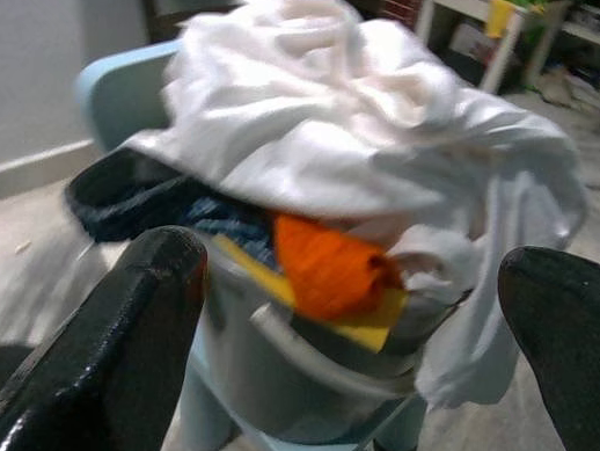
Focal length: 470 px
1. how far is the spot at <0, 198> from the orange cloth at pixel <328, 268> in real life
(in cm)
Around 120.0 cm, point to point.
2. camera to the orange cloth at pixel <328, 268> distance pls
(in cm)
The depth is 28.5 cm.
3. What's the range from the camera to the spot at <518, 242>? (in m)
Its depth is about 0.300 m.
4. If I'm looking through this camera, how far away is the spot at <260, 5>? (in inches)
It's about 14.7 in away.
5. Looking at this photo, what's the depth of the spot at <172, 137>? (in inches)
12.1 in.
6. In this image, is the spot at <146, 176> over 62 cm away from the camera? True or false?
False
